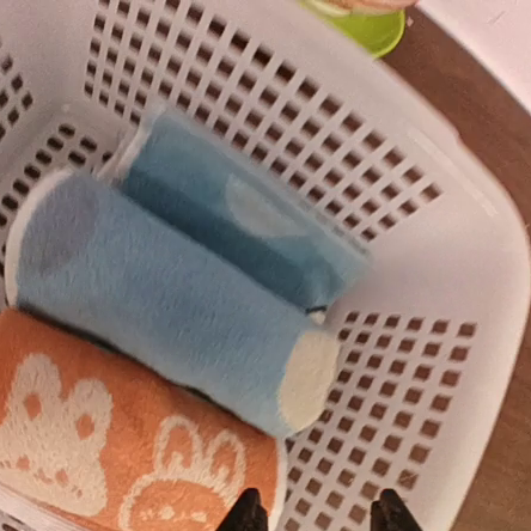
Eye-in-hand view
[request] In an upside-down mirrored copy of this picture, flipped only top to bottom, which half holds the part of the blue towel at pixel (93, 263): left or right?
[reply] left
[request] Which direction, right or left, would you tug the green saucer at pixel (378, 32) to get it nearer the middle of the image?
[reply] left
